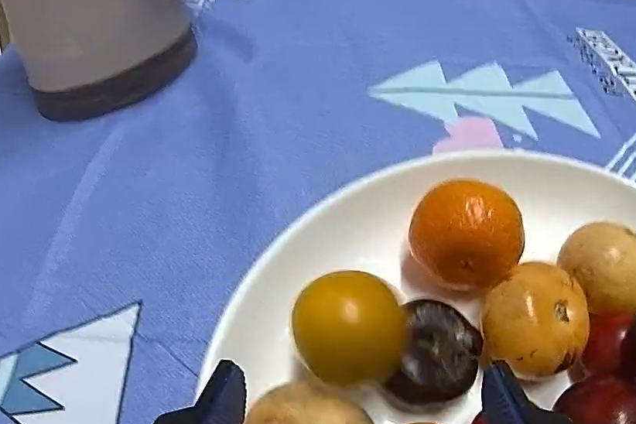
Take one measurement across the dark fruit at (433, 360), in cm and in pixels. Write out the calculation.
Actual size: about 3.8 cm
Endpoints: (421, 405), (450, 306)
Size in pixels = sqrt((450 - 421)^2 + (405 - 306)^2) = 103 px
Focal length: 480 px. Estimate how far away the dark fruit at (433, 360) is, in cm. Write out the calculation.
Depth = focal length * actual size / size in pixels = 480 * 3.8 / 103 = 17.7 cm
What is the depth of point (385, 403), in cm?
17.6
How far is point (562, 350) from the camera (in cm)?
15.7
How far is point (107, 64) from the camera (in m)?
0.297
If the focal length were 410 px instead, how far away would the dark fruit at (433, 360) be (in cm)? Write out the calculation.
Depth = focal length * actual size / size in pixels = 410 * 3.8 / 103 = 15.1 cm
